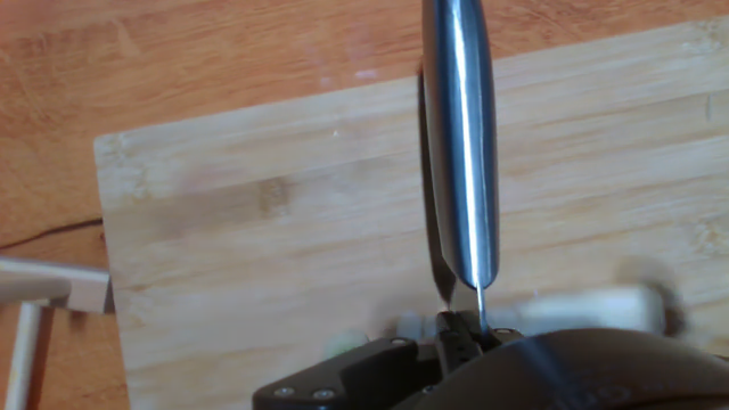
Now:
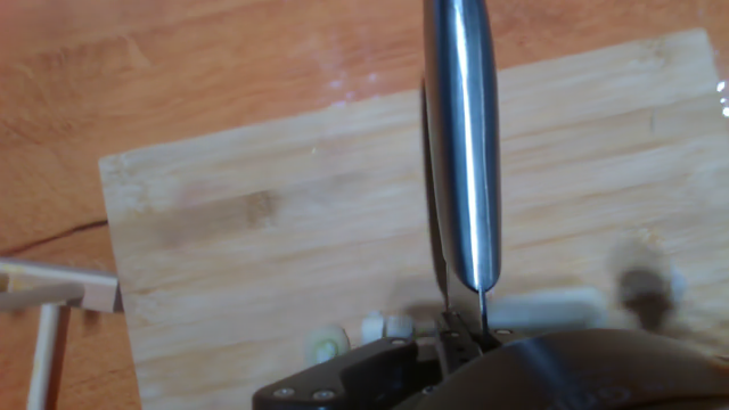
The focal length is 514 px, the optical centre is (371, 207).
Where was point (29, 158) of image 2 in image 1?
[1, 153]
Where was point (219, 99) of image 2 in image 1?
[216, 91]
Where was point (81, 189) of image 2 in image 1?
[58, 188]
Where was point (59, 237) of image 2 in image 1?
[32, 241]
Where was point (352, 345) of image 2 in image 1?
hidden
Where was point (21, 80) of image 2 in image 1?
out of view
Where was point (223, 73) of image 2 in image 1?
[221, 63]
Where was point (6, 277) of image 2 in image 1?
out of view
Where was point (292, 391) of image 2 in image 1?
on the gripper
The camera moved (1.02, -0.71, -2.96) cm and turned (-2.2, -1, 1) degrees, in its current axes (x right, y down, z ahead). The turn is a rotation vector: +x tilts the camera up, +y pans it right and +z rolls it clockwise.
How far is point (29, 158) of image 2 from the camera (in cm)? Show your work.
Match in image 1: (1, 153)
Lens distortion: small
Without the rotation = (1, 153) rotated by (2.2, 1, -1) degrees = (12, 140)
Parallax in y = 140 - 158 = -18 px
Pixels from centre = 140 - 207 = -67 px
Depth = (focal length × move down - pixels from centre × move ahead) / parallax = (514 × (-0.71) - (-67) × (-2.96)) / (-18) = (-364.94 - 198.32) / (-18) = -563.26 / (-18) = 31.3 cm
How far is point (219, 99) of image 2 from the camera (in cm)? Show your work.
Match in image 1: (216, 91)
Lens distortion: small
Without the rotation = (216, 91) rotated by (2.2, 1, -1) degrees = (222, 73)
Parallax in y = 73 - 99 = -26 px
Pixels from centre = 73 - 207 = -134 px
Depth = (focal length × move down - pixels from centre × move ahead) / parallax = (514 × (-0.71) - (-134) × (-2.96)) / (-26) = (-364.94 - 396.64) / (-26) = -761.58 / (-26) = 29.3 cm
